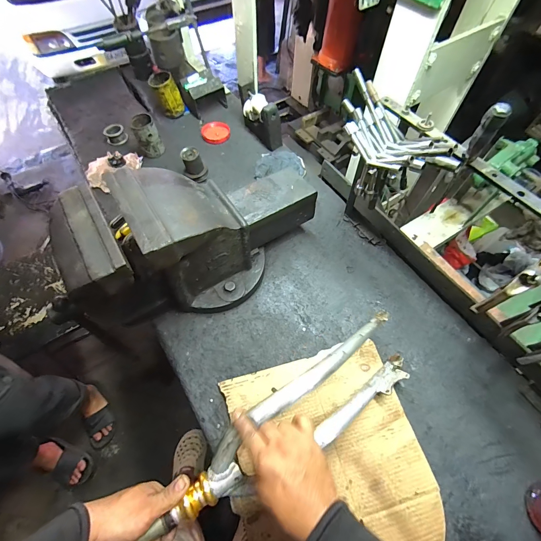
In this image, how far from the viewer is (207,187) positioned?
0.60 meters

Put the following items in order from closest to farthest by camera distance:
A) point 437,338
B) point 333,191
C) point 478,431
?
point 478,431, point 437,338, point 333,191

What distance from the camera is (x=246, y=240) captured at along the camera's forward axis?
59.5 centimetres

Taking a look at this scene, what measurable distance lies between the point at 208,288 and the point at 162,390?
929mm

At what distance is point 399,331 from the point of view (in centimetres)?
65.5

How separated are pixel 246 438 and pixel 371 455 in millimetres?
266

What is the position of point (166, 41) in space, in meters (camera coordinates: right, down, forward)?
(-0.303, -0.662, 0.869)

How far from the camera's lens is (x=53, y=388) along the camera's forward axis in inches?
38.47

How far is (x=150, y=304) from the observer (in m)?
0.61

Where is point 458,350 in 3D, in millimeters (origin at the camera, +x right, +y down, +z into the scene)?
(394, 169, 630)

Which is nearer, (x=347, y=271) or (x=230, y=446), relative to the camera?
(x=230, y=446)

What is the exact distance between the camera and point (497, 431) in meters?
0.55

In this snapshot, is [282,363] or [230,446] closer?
[230,446]

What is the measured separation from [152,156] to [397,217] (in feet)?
3.17

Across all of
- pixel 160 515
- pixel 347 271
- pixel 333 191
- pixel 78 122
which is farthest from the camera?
pixel 78 122

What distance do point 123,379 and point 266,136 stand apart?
1209 millimetres

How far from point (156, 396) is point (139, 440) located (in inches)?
6.99

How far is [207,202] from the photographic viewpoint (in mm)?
571

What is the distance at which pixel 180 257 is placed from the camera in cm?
48.3

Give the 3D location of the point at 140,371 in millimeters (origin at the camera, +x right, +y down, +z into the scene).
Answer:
(-599, 467, 1382)

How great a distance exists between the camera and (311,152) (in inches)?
48.04

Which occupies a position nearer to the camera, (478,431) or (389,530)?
(389,530)

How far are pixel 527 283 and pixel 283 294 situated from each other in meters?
0.44
